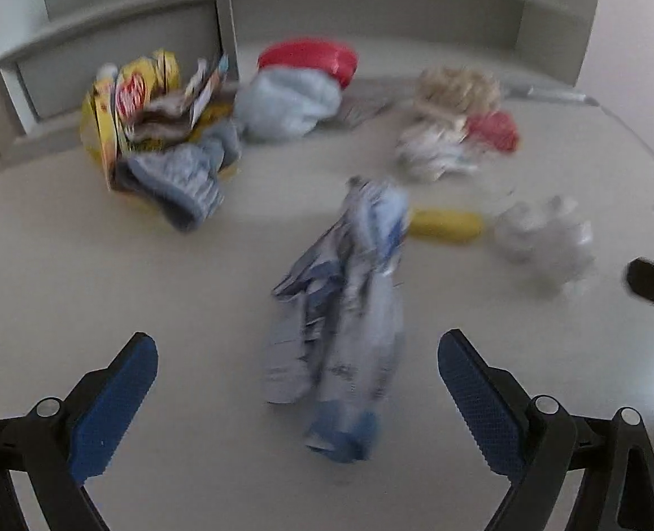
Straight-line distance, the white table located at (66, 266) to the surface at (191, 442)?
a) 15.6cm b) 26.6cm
a) 15.6cm
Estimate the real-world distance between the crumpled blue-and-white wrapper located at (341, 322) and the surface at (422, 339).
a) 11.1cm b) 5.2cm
b) 5.2cm
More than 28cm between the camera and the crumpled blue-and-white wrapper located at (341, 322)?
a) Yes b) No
b) No
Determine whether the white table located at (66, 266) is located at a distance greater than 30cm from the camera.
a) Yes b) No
b) No
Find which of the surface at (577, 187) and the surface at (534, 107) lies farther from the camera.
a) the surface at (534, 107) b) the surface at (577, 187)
a) the surface at (534, 107)
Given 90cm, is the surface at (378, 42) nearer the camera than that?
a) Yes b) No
a) Yes
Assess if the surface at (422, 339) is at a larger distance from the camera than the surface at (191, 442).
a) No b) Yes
b) Yes
